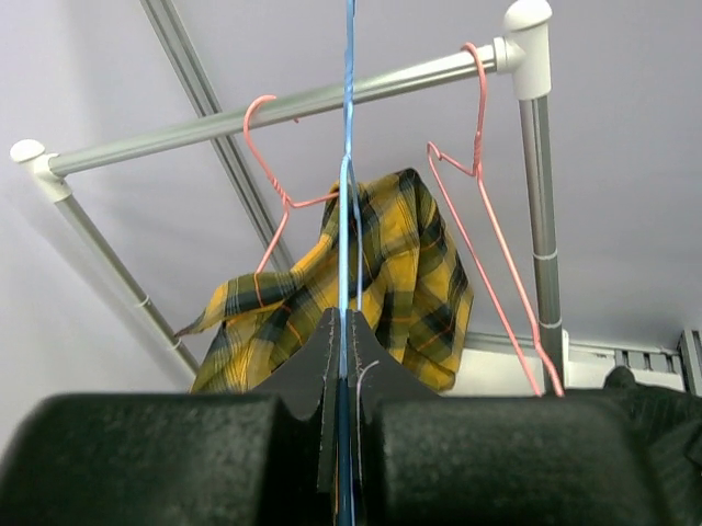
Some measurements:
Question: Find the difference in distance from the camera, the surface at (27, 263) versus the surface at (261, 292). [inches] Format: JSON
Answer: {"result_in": 4.4}

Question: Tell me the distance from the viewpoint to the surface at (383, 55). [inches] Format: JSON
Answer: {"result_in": 22.9}

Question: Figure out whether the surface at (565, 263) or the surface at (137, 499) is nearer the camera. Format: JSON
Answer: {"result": "surface at (137, 499)"}

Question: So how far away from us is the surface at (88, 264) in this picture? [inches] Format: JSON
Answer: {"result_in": 22.3}

